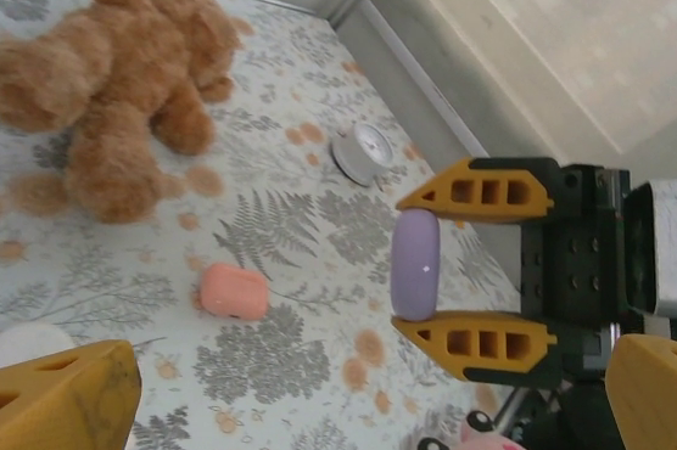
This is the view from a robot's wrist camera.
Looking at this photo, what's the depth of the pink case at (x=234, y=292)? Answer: 39.7 cm
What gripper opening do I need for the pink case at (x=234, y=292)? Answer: 5.6 cm
